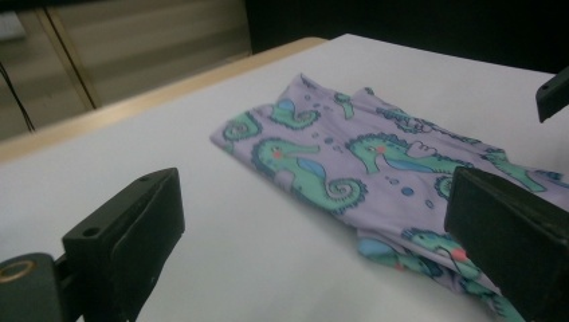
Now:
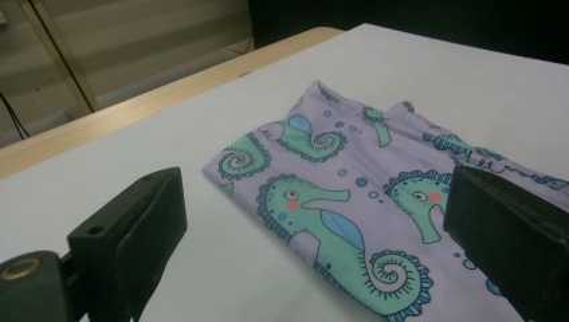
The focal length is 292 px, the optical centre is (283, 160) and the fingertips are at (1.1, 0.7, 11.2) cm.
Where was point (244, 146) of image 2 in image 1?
[242, 120]
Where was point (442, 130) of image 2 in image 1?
[391, 106]
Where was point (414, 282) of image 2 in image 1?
[355, 192]
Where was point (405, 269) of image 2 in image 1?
[351, 186]
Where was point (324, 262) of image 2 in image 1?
[297, 186]
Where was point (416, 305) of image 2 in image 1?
[354, 202]
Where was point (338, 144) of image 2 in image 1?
[314, 117]
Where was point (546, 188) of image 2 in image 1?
[458, 141]
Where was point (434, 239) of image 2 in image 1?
[374, 171]
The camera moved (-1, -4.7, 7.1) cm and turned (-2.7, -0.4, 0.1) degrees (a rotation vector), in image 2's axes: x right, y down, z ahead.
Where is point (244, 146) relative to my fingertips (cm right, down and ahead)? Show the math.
In image 1: (242, 120)
Lens distortion: small
With the camera's turn undone = (242, 120) rotated by (2.7, 0.4, -0.1) degrees = (244, 106)
Disparity in y = 106 - 146 = -40 px
Pixels from centre = 106 - 160 = -54 px
Depth = (focal length × move down - pixels from centre × move ahead) / disparity = (292 × (-4.7) - (-54) × 7.1) / (-40) = (-1372.4 - (-383.4)) / (-40) = -989 / (-40) = 24.7 cm
Right of the camera = (x - centre x) × depth / focal length = (244 - 283) × 24.7 / 292 = -3.3 cm
Down from the camera = (y - centre y) × depth / focal length = (146 - 160) × 24.7 / 292 = -1.2 cm
Offset = (right, down, depth) - fingertips = (-3.3, -1.2, 24.7) - (1.1, 0.7, 11.2) = (-4.4, -1.9, 13.5) cm
If I closed now, would that point be between the fingertips? no
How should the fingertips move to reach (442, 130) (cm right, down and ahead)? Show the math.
In image 1: (391, 106)
Lens distortion: small
With the camera's turn undone = (391, 106) rotated by (2.7, 0.4, -0.1) degrees = (394, 91)
Disparity in x = 394 - 442 = -48 px
Pixels from centre = 394 - 283 = 111 px
Depth = (focal length × move right - pixels from centre × move ahead) / disparity = (292 × (-1) - 111 × 7.1) / (-48) = (-292 - 788.1) / (-48) = -1080.1 / (-48) = 22.5 cm
Right of the camera = (x - centre x) × depth / focal length = (442 - 283) × 22.5 / 292 = 12.3 cm
Down from the camera = (y - centre y) × depth / focal length = (130 - 160) × 22.5 / 292 = -2.3 cm
Offset = (right, down, depth) - fingertips = (12.3, -2.3, 22.5) - (1.1, 0.7, 11.2) = (11.2, -3.0, 11.3) cm
If I closed now, would that point be between the fingertips? no
